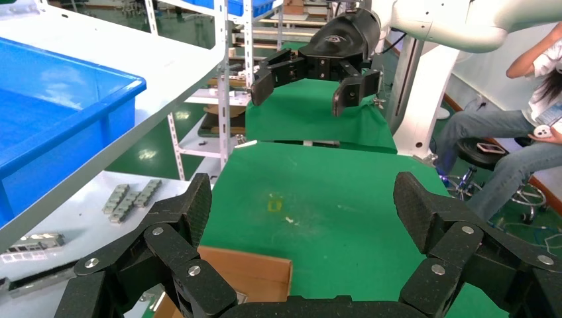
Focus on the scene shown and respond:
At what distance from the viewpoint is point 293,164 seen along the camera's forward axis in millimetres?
880

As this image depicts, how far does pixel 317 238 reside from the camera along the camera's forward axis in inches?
25.42

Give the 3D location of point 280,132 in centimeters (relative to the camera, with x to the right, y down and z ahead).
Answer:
(-0.5, -15.1, 146.5)

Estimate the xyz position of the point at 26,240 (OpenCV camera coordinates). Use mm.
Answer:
(-599, 183, 672)

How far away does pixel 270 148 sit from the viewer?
949 mm

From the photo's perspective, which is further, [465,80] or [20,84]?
[465,80]

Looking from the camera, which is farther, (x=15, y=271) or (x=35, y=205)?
(x=15, y=271)

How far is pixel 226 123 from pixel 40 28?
46.2 cm

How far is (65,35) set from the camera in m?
0.629

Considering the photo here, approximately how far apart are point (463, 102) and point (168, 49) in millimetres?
3664

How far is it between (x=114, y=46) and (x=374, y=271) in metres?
0.745

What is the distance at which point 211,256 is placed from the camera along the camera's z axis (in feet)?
1.617

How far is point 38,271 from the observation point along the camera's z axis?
636mm

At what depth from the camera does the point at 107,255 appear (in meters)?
0.096

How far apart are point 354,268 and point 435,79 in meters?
1.591

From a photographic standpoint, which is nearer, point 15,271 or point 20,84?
point 20,84

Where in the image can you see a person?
(529, 132)

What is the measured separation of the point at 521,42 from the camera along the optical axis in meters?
2.571
